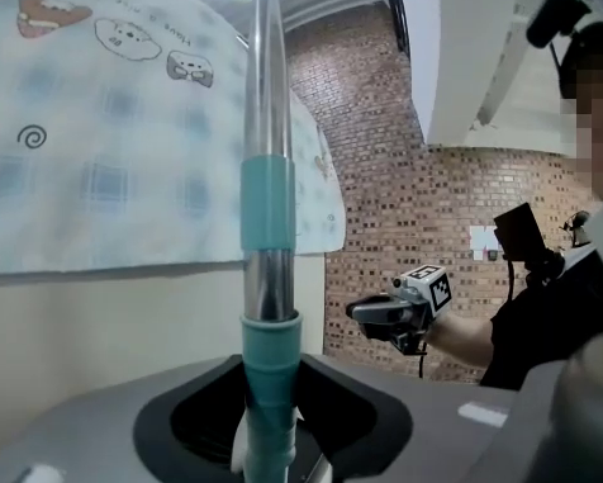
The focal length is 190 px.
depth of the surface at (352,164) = 2.032 meters
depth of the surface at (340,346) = 2.041 meters
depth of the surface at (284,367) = 0.075 meters
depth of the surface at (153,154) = 0.127 meters
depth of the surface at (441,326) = 0.297 meters
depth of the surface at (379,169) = 1.920 meters
